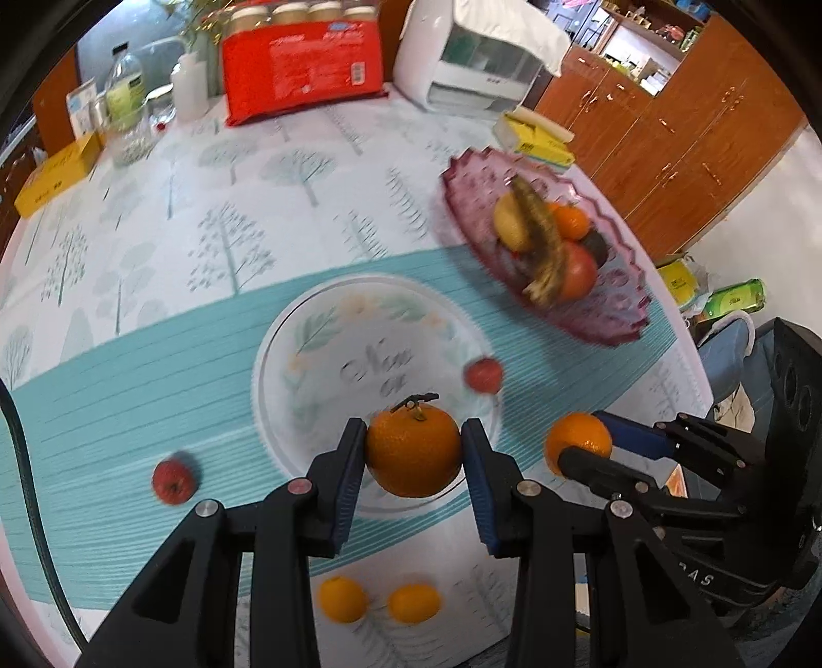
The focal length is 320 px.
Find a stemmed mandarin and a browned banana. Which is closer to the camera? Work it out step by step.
Stemmed mandarin: pixel (413, 450), depth ~ 10.5 cm
Browned banana: pixel (544, 241), depth ~ 26.5 cm
Compare the depths: 10.5 < 26.5
Closer: stemmed mandarin
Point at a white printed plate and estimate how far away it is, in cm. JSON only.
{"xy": [307, 354], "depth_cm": 23.6}
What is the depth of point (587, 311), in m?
0.31
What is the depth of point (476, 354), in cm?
27.5
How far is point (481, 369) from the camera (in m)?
0.24
